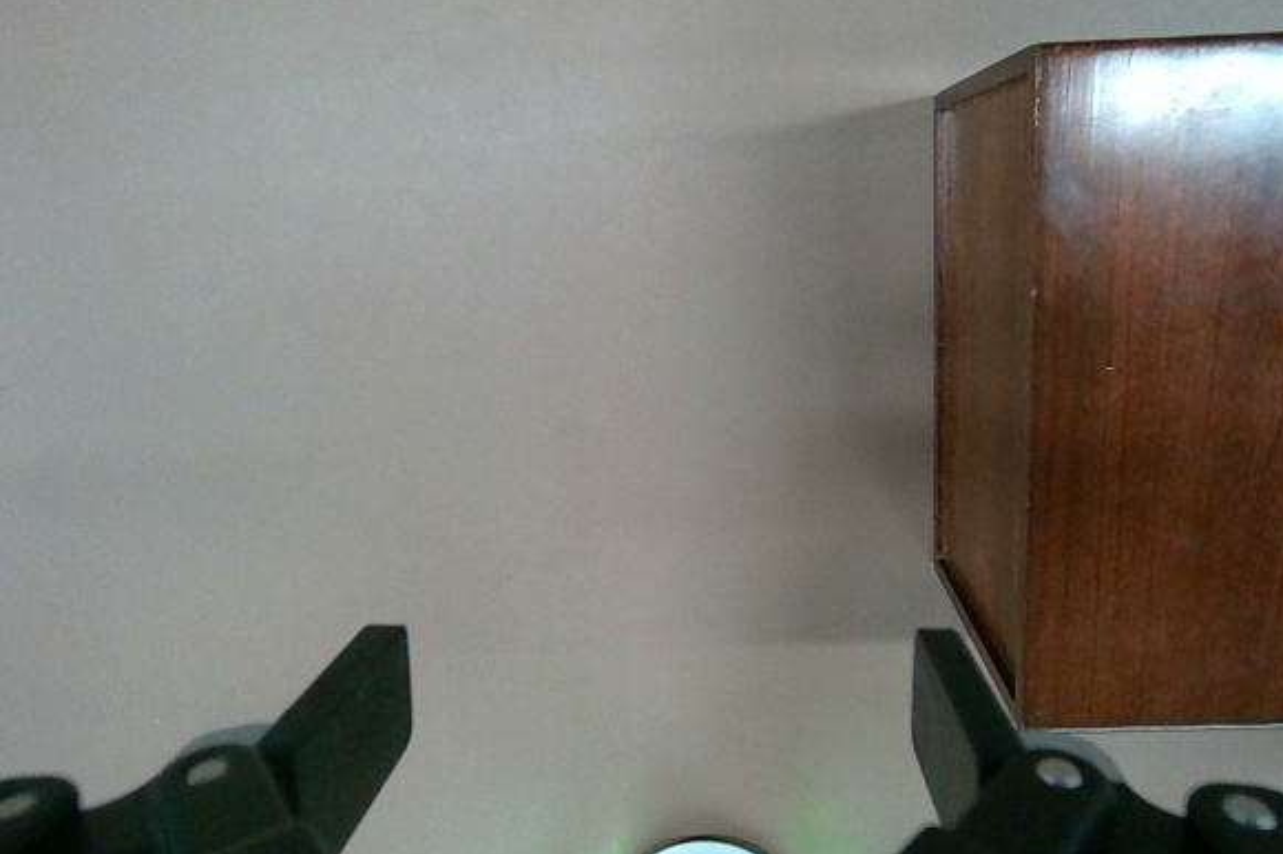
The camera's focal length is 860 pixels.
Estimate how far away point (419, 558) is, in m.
0.66
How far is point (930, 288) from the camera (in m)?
0.61
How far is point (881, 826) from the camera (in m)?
0.69
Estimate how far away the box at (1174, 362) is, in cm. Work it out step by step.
Actual size ≈ 33.5 cm
Opposite edges: (1174, 40), (1174, 722)
Size in pixels = 722 - 40 = 682 px
Distance = focal length × actual size / size in pixels = 860 × 33.5 / 682 = 42.2 cm
